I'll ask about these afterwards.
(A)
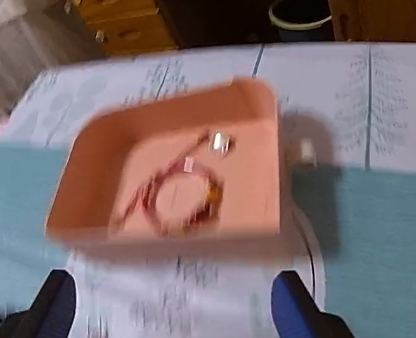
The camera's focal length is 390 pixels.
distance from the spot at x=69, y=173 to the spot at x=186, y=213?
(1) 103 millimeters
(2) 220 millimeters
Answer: 1
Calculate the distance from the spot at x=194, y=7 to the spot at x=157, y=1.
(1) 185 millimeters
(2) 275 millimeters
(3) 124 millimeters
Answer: 1
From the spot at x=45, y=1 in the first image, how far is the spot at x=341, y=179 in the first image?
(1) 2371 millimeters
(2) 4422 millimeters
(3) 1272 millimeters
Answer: 3
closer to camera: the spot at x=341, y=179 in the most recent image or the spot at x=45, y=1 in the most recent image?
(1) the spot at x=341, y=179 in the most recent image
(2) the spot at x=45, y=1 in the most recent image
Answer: 1
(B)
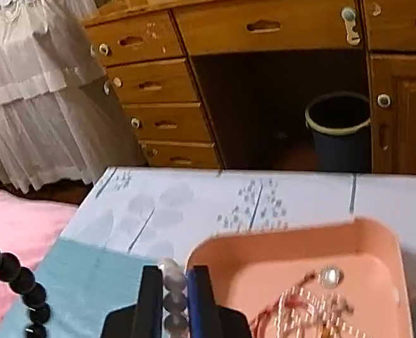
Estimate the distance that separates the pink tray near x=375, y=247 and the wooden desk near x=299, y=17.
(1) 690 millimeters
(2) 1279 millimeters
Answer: 1
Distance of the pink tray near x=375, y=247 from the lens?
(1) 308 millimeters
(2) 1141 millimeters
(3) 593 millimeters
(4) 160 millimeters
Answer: 1
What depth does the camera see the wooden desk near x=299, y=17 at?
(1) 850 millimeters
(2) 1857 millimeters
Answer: 1
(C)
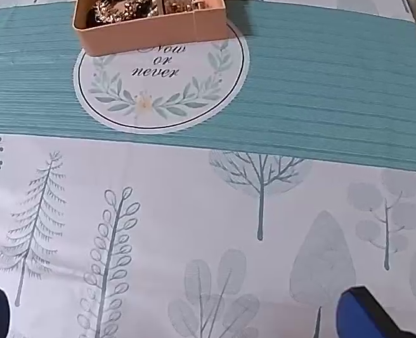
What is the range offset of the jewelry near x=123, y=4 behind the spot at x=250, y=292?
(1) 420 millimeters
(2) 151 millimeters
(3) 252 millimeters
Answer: 2
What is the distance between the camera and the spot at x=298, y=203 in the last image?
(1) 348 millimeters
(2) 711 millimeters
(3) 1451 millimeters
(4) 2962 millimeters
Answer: 1
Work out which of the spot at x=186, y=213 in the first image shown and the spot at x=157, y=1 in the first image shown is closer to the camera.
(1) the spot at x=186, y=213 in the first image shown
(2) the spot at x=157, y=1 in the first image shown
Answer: 1
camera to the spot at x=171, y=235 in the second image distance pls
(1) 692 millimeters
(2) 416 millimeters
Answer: 2
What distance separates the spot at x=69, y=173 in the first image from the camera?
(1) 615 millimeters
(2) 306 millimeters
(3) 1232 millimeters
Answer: 2
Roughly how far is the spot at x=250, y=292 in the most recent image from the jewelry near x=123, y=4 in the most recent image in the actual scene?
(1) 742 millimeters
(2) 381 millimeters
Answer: 2
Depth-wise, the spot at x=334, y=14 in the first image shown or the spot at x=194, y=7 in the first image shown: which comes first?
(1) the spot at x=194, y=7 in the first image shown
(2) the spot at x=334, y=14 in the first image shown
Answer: 2
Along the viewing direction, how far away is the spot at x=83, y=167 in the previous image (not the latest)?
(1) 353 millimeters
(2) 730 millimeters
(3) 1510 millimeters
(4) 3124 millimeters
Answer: 3
